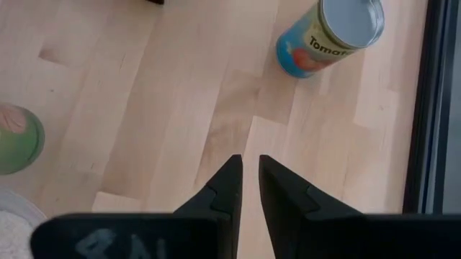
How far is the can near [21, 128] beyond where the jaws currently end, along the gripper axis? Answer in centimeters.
Roughly 8.9 cm.
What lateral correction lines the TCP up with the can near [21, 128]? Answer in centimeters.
Estimate: 19.0 cm left.
